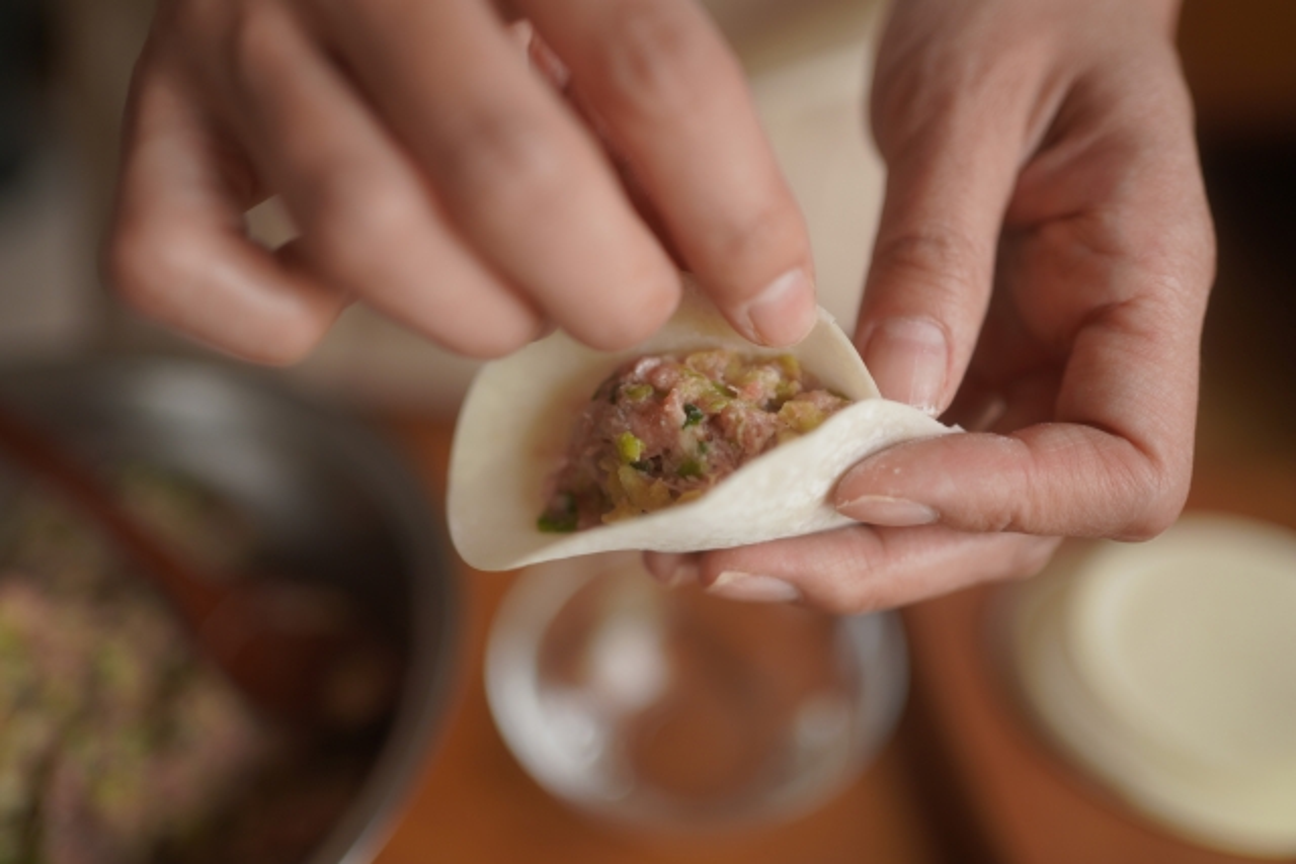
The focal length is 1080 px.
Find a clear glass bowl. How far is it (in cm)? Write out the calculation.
Location: (685, 695)
Edges: (487, 670), (896, 719)
Size in the image = √((896 − 487)² + (719 − 670)²) = 412 px
Real size ≈ 9.7 cm
Depth = focal length × real size / size in the image = 1080 × 9.7 / 412 = 25.4 cm
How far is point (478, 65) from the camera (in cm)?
11.8
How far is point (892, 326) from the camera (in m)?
0.168
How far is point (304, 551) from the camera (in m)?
0.275
